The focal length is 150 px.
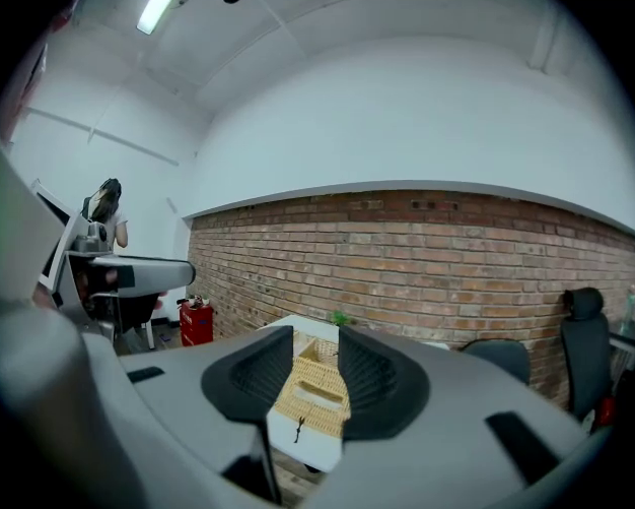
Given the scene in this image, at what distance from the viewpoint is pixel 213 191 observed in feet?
3.714

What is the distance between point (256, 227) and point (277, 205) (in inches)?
8.89

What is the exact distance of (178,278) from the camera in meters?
0.115

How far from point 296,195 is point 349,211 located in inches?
12.06

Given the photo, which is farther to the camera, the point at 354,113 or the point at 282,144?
the point at 282,144

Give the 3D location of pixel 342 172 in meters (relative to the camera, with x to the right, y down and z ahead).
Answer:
(0.114, -0.376, 0.645)

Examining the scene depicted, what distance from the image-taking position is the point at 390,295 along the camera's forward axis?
2.125 ft

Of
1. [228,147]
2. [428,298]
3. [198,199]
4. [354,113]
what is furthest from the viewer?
[198,199]

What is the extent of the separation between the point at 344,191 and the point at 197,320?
1524 millimetres

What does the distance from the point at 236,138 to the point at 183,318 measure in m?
1.779

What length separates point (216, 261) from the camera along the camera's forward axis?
1.227m

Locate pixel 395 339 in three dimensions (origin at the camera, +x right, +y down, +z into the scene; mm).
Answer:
(46, 51, 79)

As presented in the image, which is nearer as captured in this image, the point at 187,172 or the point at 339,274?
the point at 339,274

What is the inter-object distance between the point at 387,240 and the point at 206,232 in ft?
5.367

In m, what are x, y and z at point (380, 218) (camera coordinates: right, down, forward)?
(0.304, -0.170, 0.693)

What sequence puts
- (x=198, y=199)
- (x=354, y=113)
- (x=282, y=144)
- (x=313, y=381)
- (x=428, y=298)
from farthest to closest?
(x=198, y=199) → (x=282, y=144) → (x=354, y=113) → (x=428, y=298) → (x=313, y=381)

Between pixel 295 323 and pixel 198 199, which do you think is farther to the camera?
pixel 198 199

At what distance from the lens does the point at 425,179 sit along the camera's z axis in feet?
1.621

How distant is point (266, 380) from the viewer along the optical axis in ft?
0.254

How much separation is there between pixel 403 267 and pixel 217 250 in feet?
4.652

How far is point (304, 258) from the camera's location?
84.8 centimetres

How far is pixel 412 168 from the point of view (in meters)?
0.517

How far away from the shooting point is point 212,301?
121.2 centimetres
